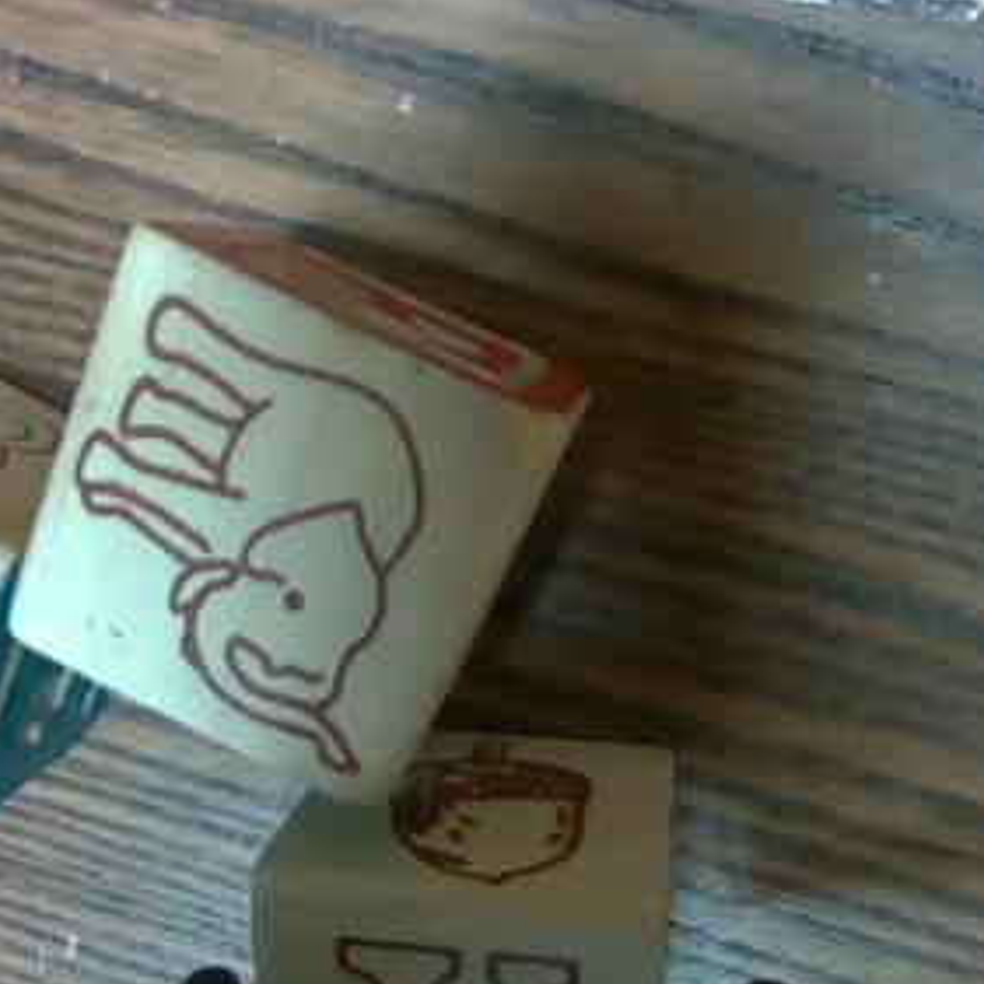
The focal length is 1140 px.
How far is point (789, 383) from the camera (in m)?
0.096
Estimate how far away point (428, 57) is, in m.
0.092
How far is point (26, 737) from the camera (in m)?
0.099
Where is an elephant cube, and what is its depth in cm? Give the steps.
Pixel: (313, 442)
Endpoints: (77, 403), (490, 603)
Size in pixels = √((490 - 77)² + (603 - 403)²) = 459 px
Real size ≈ 3.0 cm
Depth = focal length × real size / size in pixels = 1140 × 3.0 / 459 = 7.5 cm
